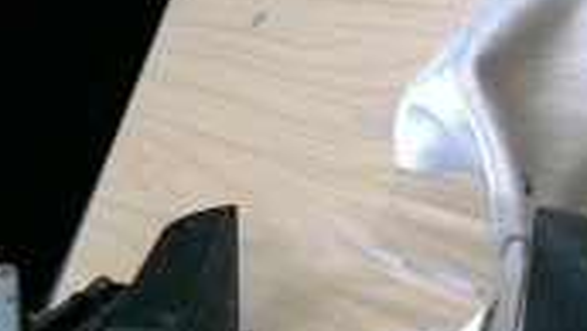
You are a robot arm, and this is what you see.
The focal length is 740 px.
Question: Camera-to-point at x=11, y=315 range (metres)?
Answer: 0.333 meters

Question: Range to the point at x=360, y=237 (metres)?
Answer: 0.439 meters

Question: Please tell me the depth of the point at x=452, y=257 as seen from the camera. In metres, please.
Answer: 0.397 meters

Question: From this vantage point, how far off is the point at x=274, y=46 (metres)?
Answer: 0.533 meters

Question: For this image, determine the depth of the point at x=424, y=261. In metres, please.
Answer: 0.406 meters

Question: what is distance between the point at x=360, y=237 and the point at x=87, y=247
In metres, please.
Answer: 0.263 meters

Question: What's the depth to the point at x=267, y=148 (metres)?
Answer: 0.509 meters

